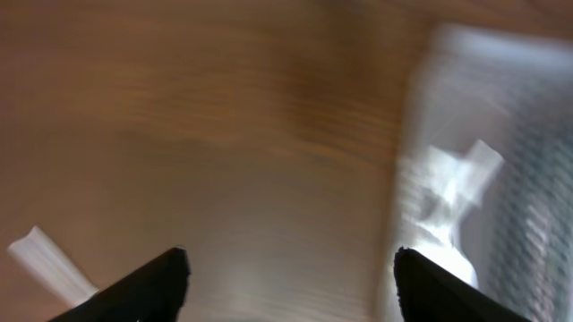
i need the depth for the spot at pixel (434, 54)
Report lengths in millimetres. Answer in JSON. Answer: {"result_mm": 345}
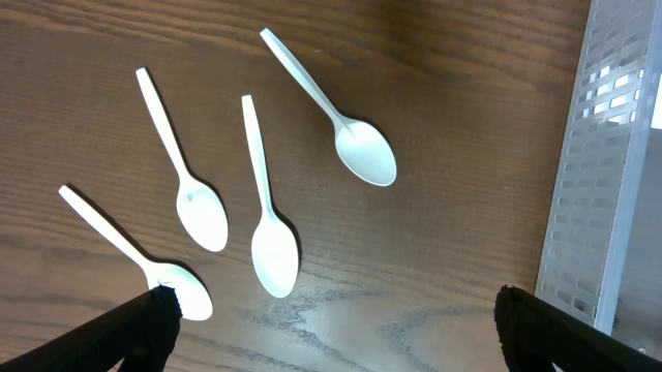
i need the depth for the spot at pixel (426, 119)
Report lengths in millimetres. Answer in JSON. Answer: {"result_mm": 277}
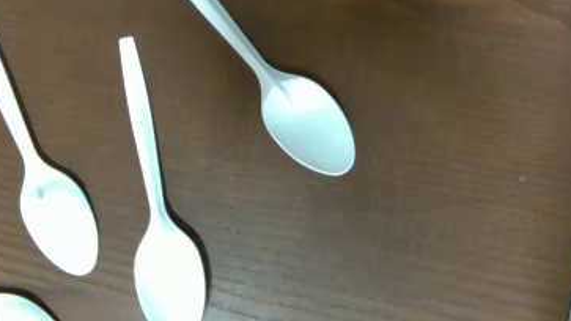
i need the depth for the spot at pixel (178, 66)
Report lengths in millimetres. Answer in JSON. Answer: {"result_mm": 281}
